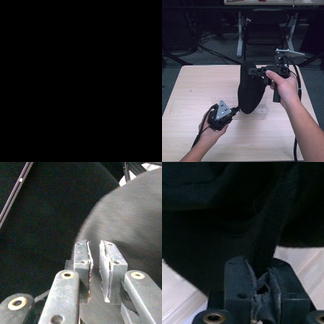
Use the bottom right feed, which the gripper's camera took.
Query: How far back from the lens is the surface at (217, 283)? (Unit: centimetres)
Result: 18.9 centimetres
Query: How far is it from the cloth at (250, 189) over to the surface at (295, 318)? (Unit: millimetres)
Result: 81 millimetres
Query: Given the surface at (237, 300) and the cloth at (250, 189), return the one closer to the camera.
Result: The surface at (237, 300)
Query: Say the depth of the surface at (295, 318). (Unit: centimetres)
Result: 8.0 centimetres
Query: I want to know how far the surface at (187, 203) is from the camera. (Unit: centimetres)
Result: 14.9 centimetres
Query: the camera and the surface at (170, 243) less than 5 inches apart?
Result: No
